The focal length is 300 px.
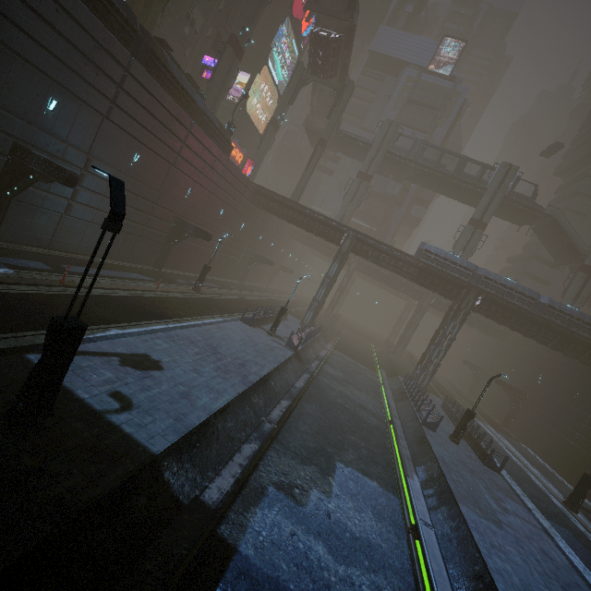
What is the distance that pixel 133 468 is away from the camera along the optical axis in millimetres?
6676

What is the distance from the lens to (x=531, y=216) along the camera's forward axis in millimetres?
39812

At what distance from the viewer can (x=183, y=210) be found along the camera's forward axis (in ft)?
84.5

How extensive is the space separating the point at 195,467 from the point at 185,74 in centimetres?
2852

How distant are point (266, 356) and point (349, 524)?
982 centimetres

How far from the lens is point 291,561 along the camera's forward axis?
25.0ft

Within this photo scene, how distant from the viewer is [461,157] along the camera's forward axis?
41438 millimetres

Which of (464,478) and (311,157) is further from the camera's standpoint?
(311,157)

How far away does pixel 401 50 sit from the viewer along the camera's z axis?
57.6 meters

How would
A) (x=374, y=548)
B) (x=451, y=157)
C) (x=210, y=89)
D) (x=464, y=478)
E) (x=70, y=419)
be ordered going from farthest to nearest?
(x=451, y=157) > (x=210, y=89) > (x=464, y=478) > (x=374, y=548) > (x=70, y=419)

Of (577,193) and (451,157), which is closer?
(577,193)

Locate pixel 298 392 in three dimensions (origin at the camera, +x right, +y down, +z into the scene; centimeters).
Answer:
(18, 536, 1627)

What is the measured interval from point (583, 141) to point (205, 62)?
218 feet

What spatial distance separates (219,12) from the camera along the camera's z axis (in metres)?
31.6

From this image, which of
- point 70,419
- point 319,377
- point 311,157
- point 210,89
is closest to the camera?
point 70,419

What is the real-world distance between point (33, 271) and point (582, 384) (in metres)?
43.8

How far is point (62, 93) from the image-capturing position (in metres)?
14.5

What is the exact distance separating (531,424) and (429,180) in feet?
111

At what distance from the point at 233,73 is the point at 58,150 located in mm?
21002

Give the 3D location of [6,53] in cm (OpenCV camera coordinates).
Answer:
(-1195, -1000, 1220)

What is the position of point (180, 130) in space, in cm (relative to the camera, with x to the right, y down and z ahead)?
(-836, -1199, 2150)

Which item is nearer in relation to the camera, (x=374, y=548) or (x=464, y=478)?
(x=374, y=548)

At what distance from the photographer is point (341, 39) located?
112 ft
